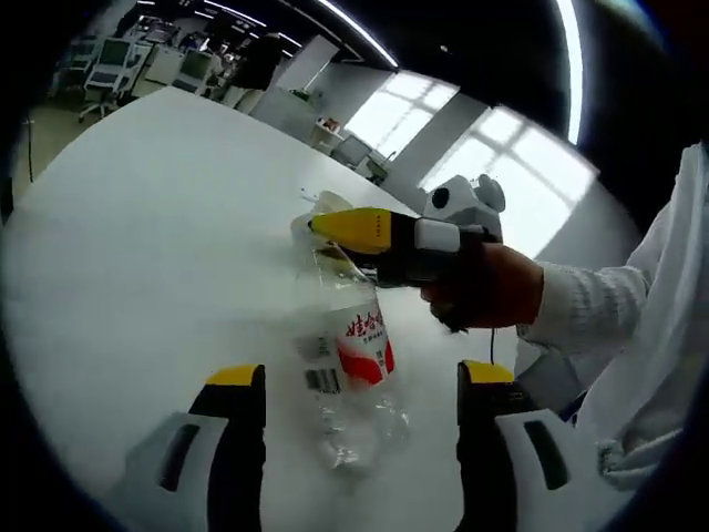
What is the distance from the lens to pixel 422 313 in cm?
42.2

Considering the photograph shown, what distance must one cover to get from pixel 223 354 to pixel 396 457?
0.550 ft

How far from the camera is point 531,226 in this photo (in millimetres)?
2020

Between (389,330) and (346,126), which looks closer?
(389,330)

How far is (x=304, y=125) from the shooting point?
1.363 m

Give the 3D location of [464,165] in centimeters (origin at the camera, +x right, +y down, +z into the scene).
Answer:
(132.0, -126.3, 259.7)

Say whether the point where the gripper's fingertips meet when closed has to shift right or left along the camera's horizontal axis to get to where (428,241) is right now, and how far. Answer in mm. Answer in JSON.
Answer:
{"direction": "right", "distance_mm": 44}

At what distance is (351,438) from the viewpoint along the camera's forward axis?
0.148m

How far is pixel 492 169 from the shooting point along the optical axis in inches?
92.79

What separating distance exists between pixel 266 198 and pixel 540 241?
2598mm

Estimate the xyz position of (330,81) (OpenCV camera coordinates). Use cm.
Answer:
(-82.6, -485.6, 477.0)

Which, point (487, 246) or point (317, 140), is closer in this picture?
point (487, 246)

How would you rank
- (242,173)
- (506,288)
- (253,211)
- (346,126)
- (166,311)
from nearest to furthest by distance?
(166,311) → (506,288) → (253,211) → (242,173) → (346,126)

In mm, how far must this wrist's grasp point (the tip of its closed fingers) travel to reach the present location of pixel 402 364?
168

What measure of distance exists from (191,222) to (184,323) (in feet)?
0.397

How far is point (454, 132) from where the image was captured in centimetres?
265.6

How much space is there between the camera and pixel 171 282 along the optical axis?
139mm

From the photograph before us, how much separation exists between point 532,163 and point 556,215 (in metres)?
0.697

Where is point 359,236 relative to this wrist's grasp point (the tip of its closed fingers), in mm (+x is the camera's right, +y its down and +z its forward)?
(1, -67, 13)

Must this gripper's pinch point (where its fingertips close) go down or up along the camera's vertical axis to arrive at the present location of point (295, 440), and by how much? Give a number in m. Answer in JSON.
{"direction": "down", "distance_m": 0.069}

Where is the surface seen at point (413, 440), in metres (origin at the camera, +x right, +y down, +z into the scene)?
(0.051, 0.174, 0.178)

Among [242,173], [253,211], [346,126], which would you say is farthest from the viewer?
[346,126]

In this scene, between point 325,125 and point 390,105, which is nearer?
point 325,125

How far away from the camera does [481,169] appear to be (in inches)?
96.37

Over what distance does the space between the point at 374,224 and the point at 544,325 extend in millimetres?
199

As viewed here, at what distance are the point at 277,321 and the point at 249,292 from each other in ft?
0.124

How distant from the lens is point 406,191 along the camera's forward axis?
10.015 feet
